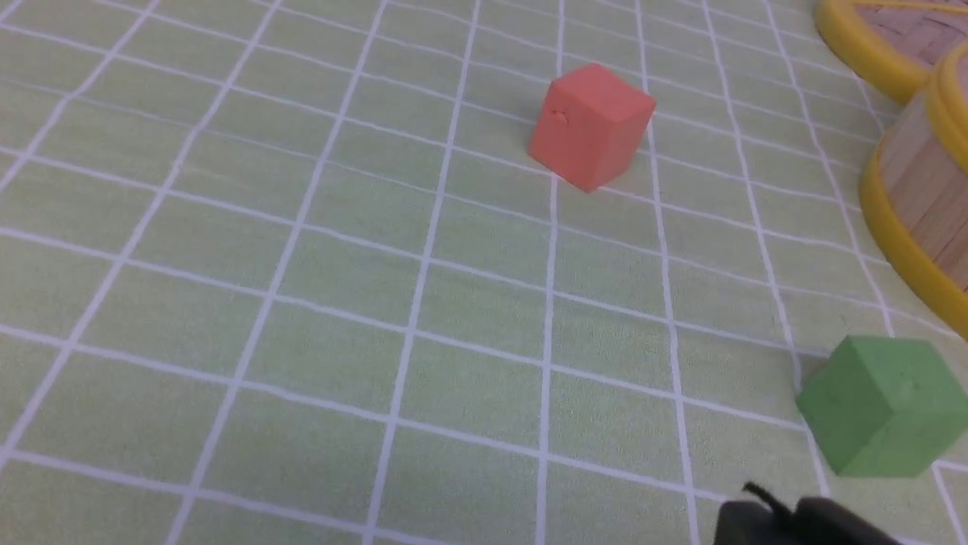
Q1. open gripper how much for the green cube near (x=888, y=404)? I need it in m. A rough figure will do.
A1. about 0.05 meters

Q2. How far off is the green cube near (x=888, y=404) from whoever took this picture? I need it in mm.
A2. about 268 millimeters

